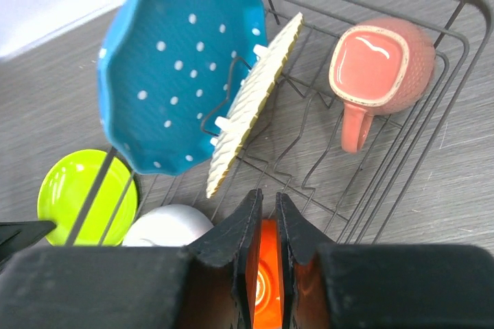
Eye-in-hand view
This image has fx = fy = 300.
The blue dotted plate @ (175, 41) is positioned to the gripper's left.
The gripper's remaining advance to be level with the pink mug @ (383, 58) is 92 mm.
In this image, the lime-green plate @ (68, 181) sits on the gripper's left.
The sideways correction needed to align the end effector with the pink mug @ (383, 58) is 74 mm to the right.
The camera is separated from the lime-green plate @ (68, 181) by 428 mm.
